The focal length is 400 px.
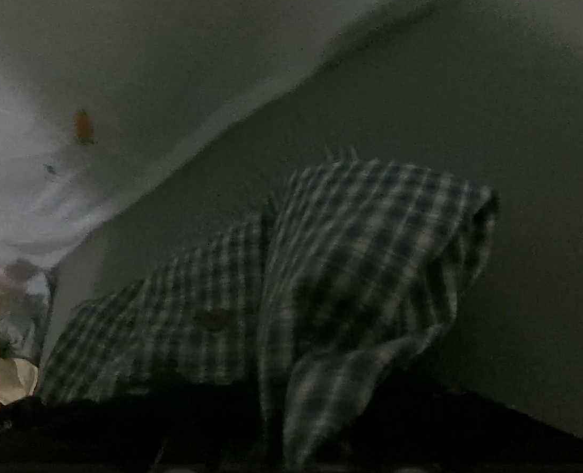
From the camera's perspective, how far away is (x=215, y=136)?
480mm

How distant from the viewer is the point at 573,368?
0.423ft

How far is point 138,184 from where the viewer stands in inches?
21.50

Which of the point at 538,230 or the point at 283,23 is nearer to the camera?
the point at 538,230

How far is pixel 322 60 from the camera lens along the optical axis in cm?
39.6

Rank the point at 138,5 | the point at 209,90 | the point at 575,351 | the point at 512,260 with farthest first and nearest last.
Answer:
the point at 209,90 → the point at 138,5 → the point at 512,260 → the point at 575,351

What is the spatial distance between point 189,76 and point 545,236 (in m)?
0.39

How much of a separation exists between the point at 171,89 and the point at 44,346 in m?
0.50

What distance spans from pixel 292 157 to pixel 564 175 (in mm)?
227

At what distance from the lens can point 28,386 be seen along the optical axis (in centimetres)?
52.3

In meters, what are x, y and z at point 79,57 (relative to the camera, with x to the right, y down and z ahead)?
(-0.238, -0.207, 0.366)

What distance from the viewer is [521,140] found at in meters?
0.20

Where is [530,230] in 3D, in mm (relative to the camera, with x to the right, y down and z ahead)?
(121, -5, 174)

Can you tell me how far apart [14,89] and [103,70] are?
0.429 ft

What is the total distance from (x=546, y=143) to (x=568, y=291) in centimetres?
9.2

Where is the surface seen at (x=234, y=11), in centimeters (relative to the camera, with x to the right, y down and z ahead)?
(-5.9, -23.3, 35.8)

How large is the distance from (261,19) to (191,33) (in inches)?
2.95

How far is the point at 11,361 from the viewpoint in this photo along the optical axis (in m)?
0.53

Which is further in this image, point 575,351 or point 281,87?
point 281,87

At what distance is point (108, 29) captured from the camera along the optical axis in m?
0.35

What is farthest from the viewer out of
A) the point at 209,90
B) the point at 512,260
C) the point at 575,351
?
the point at 209,90

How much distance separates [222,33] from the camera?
0.38m
